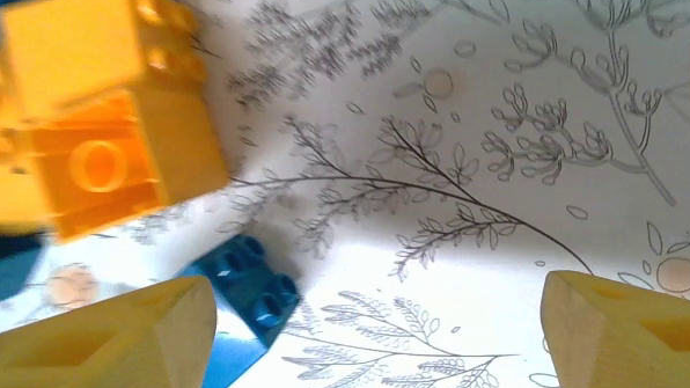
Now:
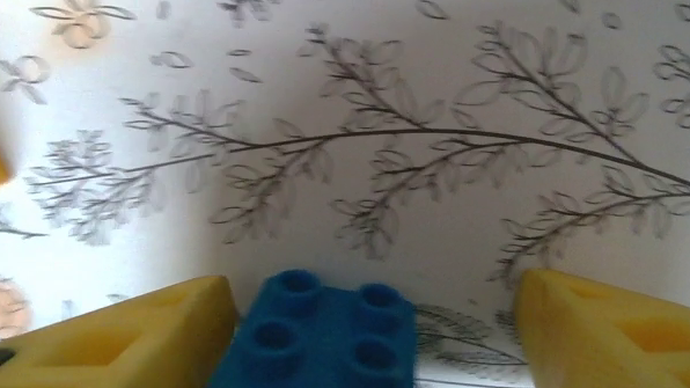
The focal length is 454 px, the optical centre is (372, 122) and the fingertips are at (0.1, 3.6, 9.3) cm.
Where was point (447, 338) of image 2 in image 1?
[362, 315]
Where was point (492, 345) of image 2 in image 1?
[392, 321]
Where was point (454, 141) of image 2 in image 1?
[366, 185]
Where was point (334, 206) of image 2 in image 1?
[294, 223]
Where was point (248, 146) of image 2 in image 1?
[245, 184]
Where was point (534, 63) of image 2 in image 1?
[412, 139]
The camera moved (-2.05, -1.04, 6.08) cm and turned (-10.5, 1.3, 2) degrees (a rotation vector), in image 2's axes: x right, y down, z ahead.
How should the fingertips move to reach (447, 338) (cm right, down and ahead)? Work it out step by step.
Same point in image 1: (362, 315)
Lens distortion: small
With the camera's turn undone = (362, 315) rotated by (10.5, -1.3, -2) degrees = (357, 223)
Shift in y = 223 - 338 = -115 px
Pixels from centre = 223 - 122 = 101 px
Depth = (focal length * move down - pixels from centre * move ahead) / shift = (454 * (-1.04) - 101 * 6.08) / (-115) = (-472.16 - 614.08) / (-115) = -1086.24 / (-115) = 9.4 cm
Right of the camera = (x - centre x) * depth / focal length = (447 - 372) * 9.4 / 454 = 1.6 cm
Down from the camera = (y - centre y) * depth / focal length = (338 - 122) * 9.4 / 454 = 4.5 cm
From the fingertips = (right, down, depth) - fingertips = (1.6, 4.5, 9.4) - (0.1, 3.6, 9.3) = (1.5, 0.9, 0.1) cm
Between the fingers? yes
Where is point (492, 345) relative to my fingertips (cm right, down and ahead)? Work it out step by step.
Same point in image 1: (392, 321)
Lens distortion: small
With the camera's turn undone = (392, 321) rotated by (10.5, -1.3, -2) degrees = (386, 228)
Shift in y = 228 - 345 = -117 px
Pixels from centre = 228 - 122 = 106 px
Depth = (focal length * move down - pixels from centre * move ahead) / shift = (454 * (-1.04) - 106 * 6.08) / (-117) = (-472.16 - 644.48) / (-117) = -1116.64 / (-117) = 9.5 cm
Right of the camera = (x - centre x) * depth / focal length = (492 - 372) * 9.5 / 454 = 2.5 cm
Down from the camera = (y - centre y) * depth / focal length = (345 - 122) * 9.5 / 454 = 4.7 cm
From the fingertips = (right, down, depth) - fingertips = (2.5, 4.7, 9.5) - (0.1, 3.6, 9.3) = (2.4, 1.1, 0.2) cm
Between the fingers? maybe
